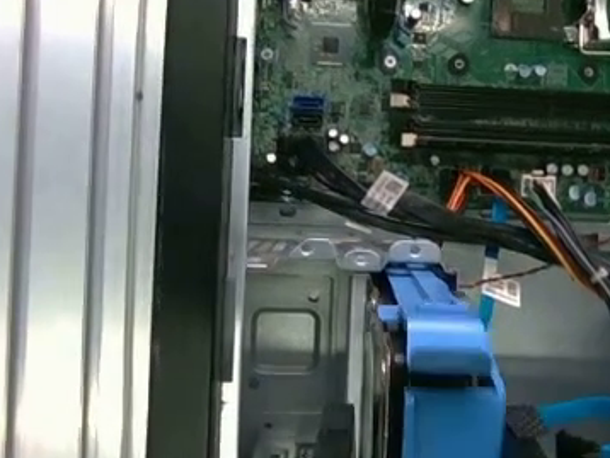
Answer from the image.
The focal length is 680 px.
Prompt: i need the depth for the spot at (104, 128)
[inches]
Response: 15.2 in.

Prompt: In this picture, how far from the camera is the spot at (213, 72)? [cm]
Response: 20.8 cm.

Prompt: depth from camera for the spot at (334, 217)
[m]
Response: 0.366 m.

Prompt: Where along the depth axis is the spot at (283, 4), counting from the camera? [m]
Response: 0.357 m.

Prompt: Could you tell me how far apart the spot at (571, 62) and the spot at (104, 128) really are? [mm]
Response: 264 mm.

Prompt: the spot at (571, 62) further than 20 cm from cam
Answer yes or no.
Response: Yes.

